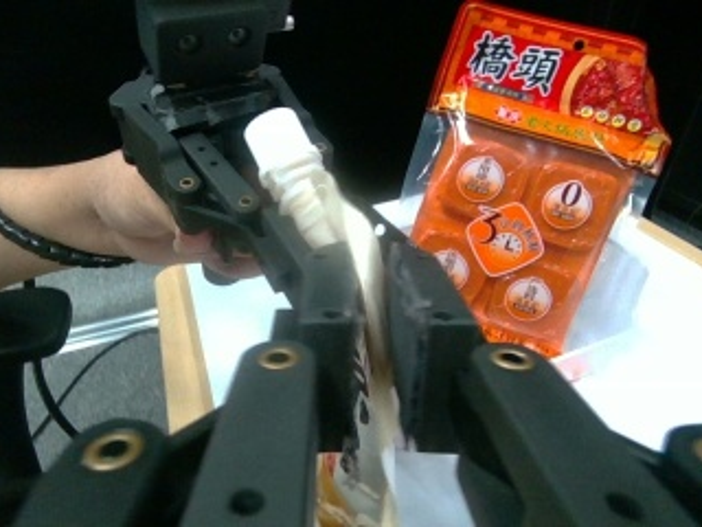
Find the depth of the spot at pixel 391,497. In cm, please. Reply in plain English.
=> The range from the camera to the spot at pixel 391,497 is 12.3 cm.
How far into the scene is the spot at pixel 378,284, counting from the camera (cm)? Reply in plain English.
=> The spot at pixel 378,284 sits 9.9 cm from the camera.
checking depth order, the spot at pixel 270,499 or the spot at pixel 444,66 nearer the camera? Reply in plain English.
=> Between the spot at pixel 270,499 and the spot at pixel 444,66, the one more in the foreground is the spot at pixel 270,499.
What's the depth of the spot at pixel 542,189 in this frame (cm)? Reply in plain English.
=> Relative to the camera, the spot at pixel 542,189 sits at a depth of 38.1 cm.
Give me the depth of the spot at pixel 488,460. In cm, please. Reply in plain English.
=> Relative to the camera, the spot at pixel 488,460 sits at a depth of 6.9 cm.
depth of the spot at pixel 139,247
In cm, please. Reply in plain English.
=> Relative to the camera, the spot at pixel 139,247 sits at a depth of 24.7 cm.
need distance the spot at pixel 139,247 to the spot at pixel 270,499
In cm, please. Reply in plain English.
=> The distance separating the spot at pixel 139,247 and the spot at pixel 270,499 is roughly 22.8 cm.
